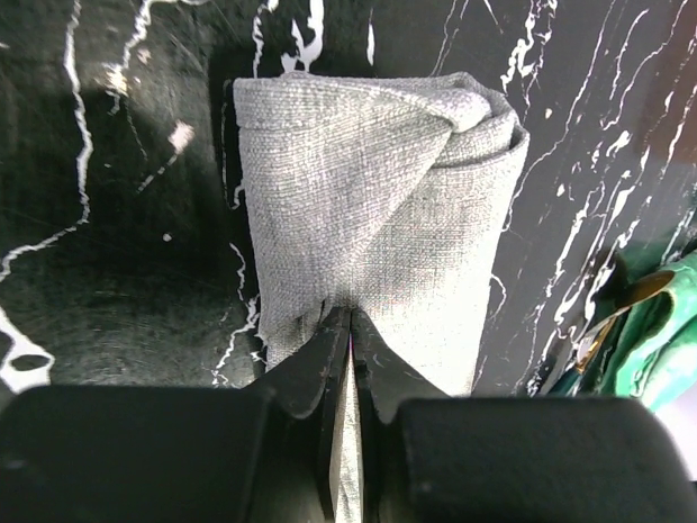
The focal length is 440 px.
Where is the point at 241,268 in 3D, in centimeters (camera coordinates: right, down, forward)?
(-3.2, 0.2, 13.0)

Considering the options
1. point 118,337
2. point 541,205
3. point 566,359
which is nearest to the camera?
point 118,337

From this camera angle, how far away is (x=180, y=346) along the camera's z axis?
0.425 feet

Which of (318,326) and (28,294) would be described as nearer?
(28,294)

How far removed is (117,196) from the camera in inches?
4.03

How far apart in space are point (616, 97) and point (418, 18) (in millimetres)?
142

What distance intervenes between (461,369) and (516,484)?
142mm

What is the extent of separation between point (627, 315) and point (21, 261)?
0.429 m

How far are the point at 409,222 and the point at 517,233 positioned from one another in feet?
0.348

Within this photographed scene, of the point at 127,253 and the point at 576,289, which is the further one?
the point at 576,289

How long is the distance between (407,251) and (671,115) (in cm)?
23.5

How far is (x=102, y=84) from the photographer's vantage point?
0.301 ft

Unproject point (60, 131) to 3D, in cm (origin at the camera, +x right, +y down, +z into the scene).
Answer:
(-6.0, -2.7, 9.1)

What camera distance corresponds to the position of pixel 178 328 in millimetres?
127

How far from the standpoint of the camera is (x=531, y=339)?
0.911ft

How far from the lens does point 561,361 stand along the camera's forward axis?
331 mm

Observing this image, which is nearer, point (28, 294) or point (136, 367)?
point (28, 294)

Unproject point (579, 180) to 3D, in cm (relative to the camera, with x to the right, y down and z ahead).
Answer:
(12.2, -4.3, 22.8)

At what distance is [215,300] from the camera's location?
0.426ft

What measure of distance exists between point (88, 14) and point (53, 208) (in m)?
0.041

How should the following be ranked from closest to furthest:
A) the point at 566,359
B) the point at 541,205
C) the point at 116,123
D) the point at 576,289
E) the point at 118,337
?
the point at 116,123 → the point at 118,337 → the point at 541,205 → the point at 576,289 → the point at 566,359

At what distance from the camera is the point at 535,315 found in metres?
0.267

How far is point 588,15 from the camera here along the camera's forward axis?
0.176 m
